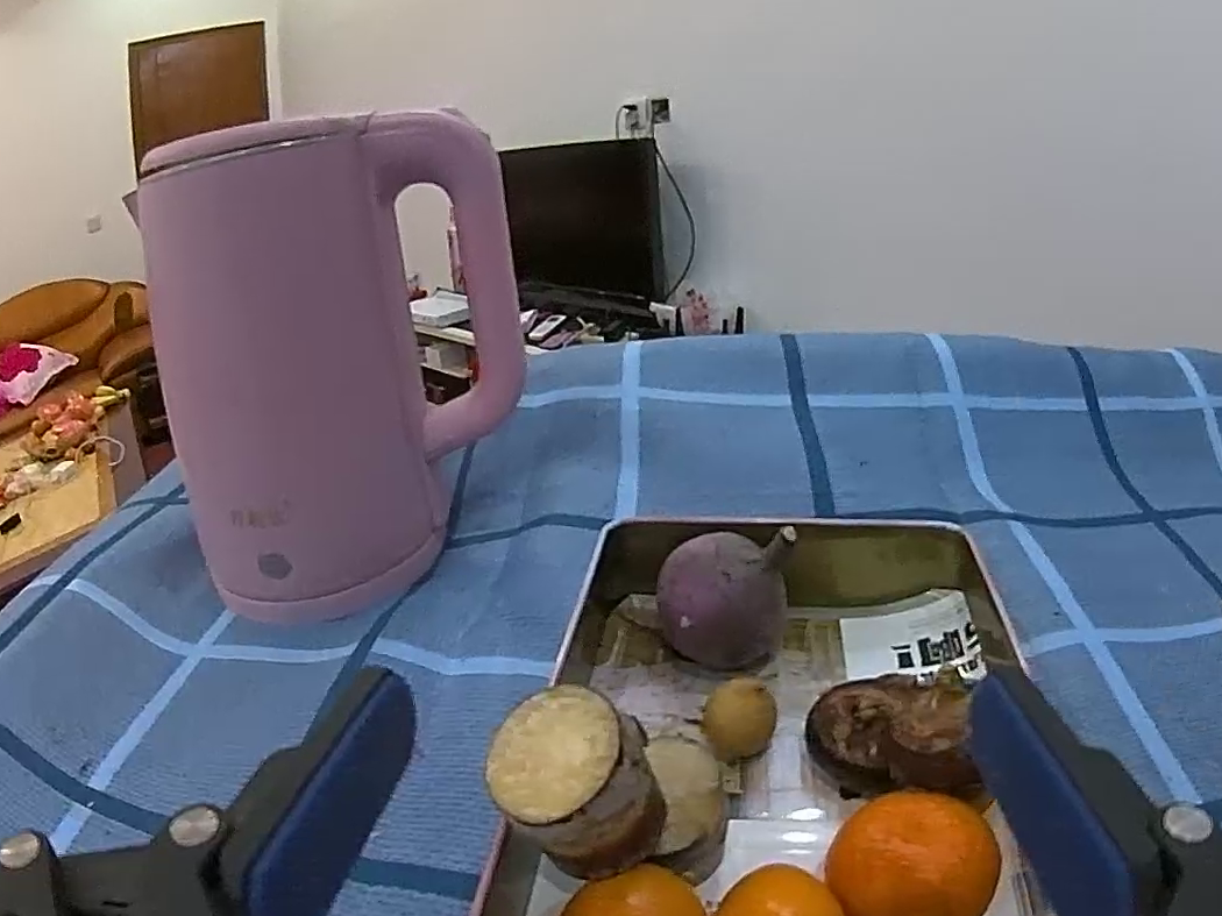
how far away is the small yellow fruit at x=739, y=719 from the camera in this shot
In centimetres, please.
~21.8 cm
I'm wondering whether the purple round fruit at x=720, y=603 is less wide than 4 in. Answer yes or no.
yes
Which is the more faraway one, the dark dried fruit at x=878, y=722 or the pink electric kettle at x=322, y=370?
the pink electric kettle
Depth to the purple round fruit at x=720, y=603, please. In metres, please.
~0.251 m
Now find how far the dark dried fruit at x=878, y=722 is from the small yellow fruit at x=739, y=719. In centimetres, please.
~4.4 cm
